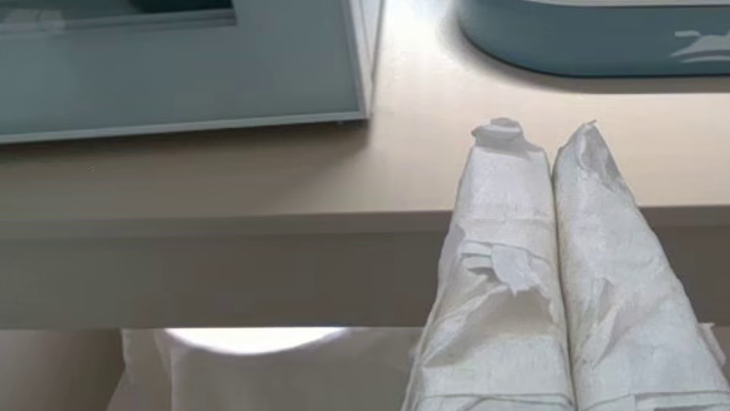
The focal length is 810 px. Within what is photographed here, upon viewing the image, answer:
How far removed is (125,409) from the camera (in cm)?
99.9

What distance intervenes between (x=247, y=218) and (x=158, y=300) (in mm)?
99

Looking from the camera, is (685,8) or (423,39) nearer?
(685,8)

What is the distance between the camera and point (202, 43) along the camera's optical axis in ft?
1.552

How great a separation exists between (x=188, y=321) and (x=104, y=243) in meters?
0.077

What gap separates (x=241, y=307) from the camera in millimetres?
516

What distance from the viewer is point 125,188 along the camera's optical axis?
1.617 ft

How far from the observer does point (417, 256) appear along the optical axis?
464mm

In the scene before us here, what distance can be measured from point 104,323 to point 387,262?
201 mm

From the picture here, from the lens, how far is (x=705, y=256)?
436 millimetres

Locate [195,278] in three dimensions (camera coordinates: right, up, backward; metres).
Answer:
(-0.098, -0.044, -0.501)

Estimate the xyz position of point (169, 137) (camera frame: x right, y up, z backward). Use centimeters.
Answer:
(-11.8, 4.2, -52.6)

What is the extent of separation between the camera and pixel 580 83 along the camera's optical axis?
1.709ft

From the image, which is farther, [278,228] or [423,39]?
[423,39]

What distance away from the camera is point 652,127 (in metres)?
0.473

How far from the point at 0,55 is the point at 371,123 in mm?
211

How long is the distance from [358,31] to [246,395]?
1.307 ft

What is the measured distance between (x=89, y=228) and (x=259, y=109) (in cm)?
11.6

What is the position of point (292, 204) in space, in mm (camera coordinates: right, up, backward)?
(-39, 0, -461)

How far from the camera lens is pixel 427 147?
487 millimetres
